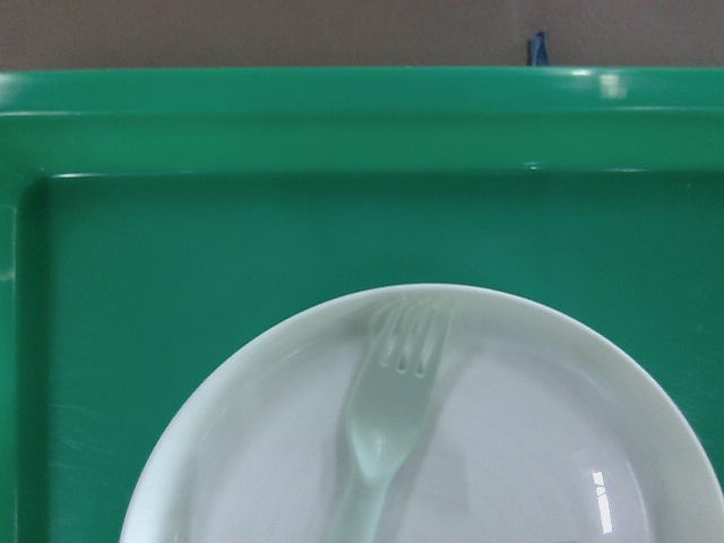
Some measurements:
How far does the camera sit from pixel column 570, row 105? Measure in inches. about 5.9 in
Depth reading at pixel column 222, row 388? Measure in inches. about 6.2 in
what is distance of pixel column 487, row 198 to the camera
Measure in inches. about 7.2 in
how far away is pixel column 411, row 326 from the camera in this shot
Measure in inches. about 6.6 in
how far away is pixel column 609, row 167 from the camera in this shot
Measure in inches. about 7.2 in
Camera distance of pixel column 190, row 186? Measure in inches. about 7.0 in
